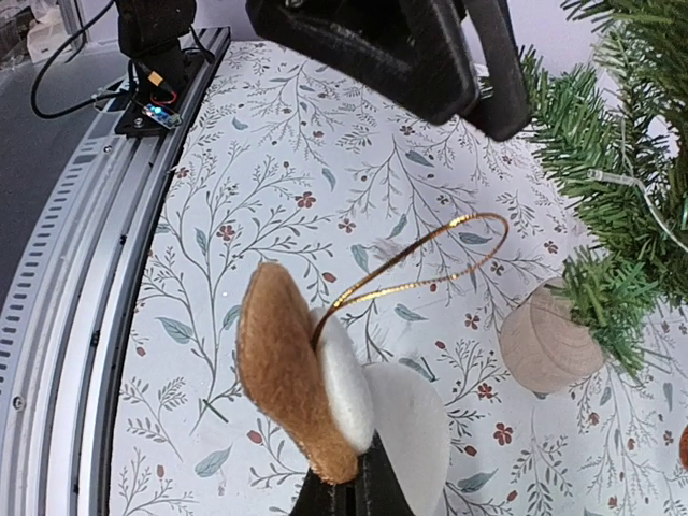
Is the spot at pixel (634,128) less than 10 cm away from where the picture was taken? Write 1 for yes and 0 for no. 0
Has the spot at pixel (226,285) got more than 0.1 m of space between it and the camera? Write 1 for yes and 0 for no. 1
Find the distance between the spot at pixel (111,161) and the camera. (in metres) 0.330 m
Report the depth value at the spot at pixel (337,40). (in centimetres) 8.9 cm
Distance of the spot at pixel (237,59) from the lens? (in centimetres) 46.9 cm
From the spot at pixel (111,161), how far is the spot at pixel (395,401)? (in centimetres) 37.8 cm
